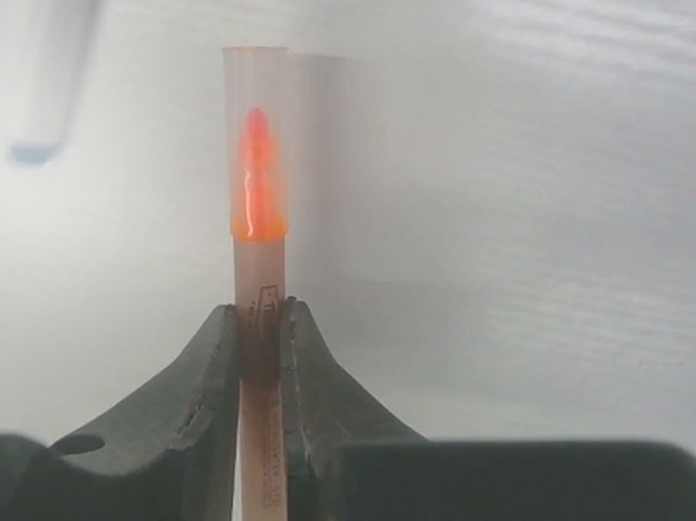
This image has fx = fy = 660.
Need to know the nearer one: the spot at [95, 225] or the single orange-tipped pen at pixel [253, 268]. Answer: The single orange-tipped pen at pixel [253, 268] is closest.
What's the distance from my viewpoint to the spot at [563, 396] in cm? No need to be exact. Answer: The spot at [563, 396] sits about 17 cm away.
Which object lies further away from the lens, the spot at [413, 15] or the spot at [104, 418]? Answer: That would be the spot at [413, 15].
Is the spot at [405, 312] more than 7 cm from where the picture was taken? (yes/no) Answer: Yes.
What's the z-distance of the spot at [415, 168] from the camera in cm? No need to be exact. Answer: About 16 cm from the camera.
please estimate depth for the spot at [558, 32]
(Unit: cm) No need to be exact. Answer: Roughly 14 cm from the viewpoint.
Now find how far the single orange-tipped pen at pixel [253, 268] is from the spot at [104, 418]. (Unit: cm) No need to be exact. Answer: approx 6 cm
